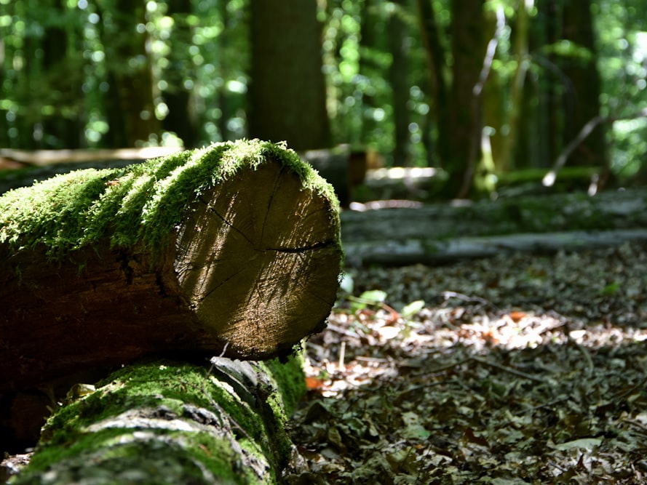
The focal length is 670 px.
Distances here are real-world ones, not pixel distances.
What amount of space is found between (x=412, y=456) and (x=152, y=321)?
1327 millimetres

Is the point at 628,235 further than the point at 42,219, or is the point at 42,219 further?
the point at 628,235

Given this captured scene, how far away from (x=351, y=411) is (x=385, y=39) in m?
24.4

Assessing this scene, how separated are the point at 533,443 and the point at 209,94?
26.2m

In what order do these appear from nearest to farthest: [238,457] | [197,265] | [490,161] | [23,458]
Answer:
[238,457] → [197,265] → [23,458] → [490,161]

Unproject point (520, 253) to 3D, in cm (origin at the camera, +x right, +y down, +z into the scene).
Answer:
(207, 11, 703)

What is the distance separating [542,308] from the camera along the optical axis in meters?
5.43

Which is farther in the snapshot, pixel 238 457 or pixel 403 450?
pixel 403 450

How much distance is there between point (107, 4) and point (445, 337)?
38.0ft

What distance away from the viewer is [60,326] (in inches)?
106

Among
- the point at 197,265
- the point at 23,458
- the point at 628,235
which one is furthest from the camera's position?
the point at 628,235

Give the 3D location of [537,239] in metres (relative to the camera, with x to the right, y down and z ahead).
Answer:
(2.25, -0.03, 7.05)

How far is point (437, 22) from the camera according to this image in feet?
33.4

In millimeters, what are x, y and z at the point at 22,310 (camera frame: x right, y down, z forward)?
(-1210, 275, 2693)

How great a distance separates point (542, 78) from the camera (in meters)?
16.3

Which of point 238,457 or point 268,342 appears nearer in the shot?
point 238,457

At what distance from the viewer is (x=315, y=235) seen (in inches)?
110

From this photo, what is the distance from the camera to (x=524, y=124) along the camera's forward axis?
17.2 metres

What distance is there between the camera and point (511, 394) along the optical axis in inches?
152

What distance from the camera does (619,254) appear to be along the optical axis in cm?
678

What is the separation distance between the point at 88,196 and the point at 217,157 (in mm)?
597

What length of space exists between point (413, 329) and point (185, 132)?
11.3 meters

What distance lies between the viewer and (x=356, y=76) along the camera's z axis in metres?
19.5
